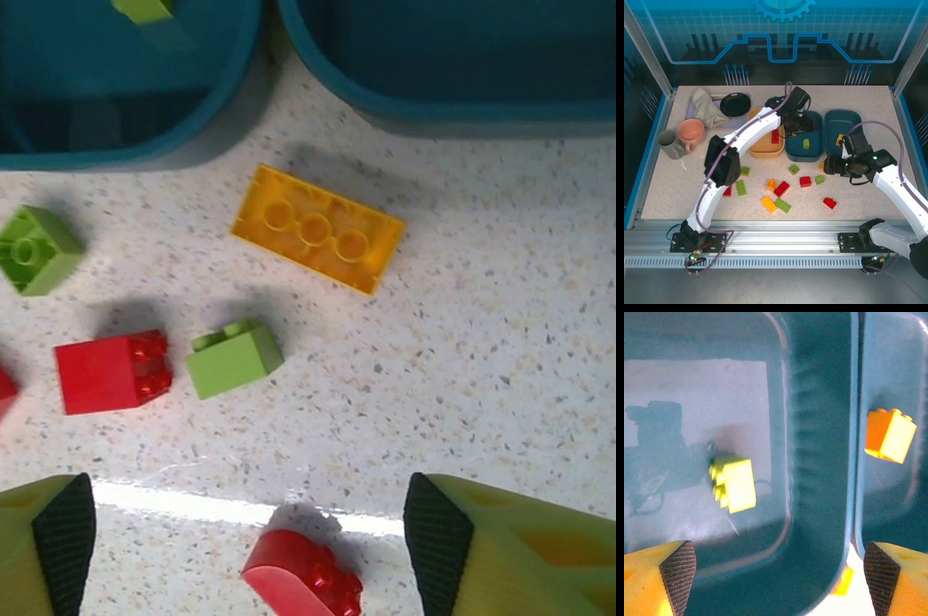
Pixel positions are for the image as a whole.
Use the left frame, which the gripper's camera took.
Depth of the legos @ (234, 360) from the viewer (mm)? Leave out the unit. 201
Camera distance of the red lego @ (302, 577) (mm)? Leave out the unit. 200
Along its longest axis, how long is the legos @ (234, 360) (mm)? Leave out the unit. 41
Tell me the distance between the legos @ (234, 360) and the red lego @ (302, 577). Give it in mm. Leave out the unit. 92
